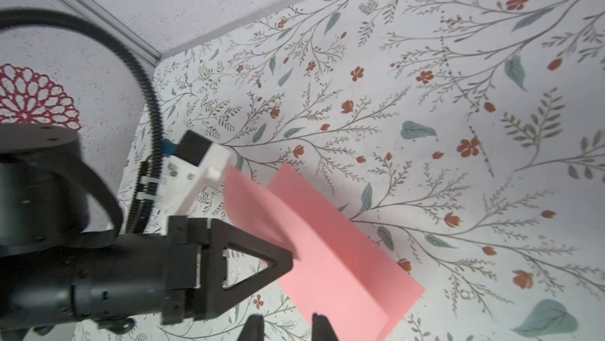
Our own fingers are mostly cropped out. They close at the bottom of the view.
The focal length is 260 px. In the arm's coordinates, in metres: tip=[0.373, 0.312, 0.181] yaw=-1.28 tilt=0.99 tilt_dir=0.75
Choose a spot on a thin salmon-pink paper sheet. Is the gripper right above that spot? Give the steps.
Thin salmon-pink paper sheet: at (345, 281)
Spot straight below the gripper: (388, 309)
Offset right in the picture: about -0.022 m
Offset up in the picture: about 0.020 m
Picture right, in the arm's axes = (cos(yaw), sin(yaw)) = (cos(-1.28), sin(-1.28)) = (0.287, -0.958)
Picture up, in the arm's axes = (-sin(yaw), cos(yaw)) = (0.958, 0.287)
Move = offset right * picture right + offset up * picture up = -0.022 * (0.287, -0.958) + 0.020 * (0.958, 0.287) = (0.013, 0.027) m
Target = tip + move = (0.373, 0.312) + (0.013, 0.027) = (0.386, 0.339) m
Length of the move = sqrt(0.013^2 + 0.027^2) = 0.030 m
Lined up (within 0.02 m)? 0.030 >= 0.02, so no
